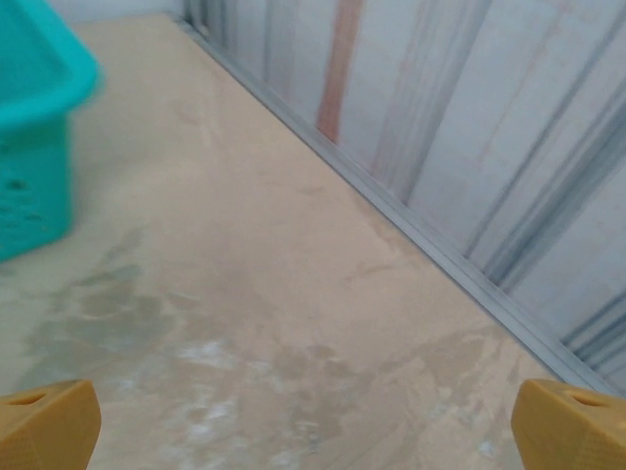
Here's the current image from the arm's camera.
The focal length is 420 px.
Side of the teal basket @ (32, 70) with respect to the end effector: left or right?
Compared with the jaws, the teal basket @ (32, 70) is off to the left.

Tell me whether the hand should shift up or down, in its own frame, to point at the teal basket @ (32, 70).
In the gripper's own frame, pointing straight at the teal basket @ (32, 70) requires the gripper to move up.

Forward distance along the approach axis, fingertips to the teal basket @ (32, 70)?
Only counting the approach direction, the teal basket @ (32, 70) is forward of the fingertip plane by 0.196 meters.

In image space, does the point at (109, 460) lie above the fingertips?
No.

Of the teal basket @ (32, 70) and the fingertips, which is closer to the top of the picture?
The teal basket @ (32, 70) is nearer the top of the picture than the fingertips.

